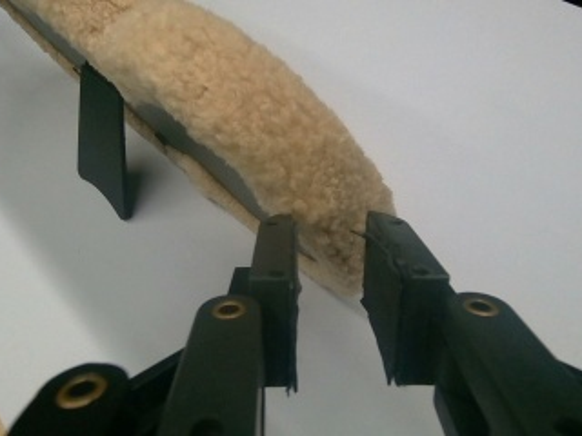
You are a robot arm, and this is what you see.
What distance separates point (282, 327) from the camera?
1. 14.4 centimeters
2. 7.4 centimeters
2. 7.4 centimeters
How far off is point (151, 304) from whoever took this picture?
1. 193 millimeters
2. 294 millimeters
1. 193 millimeters
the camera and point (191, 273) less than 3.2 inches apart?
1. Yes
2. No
2. No
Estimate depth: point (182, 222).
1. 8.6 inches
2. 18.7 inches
1. 8.6 inches
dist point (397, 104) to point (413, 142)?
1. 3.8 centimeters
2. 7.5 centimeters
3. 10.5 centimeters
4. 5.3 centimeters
1. 3.8 centimeters
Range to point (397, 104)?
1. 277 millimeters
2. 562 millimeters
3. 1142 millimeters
1. 277 millimeters
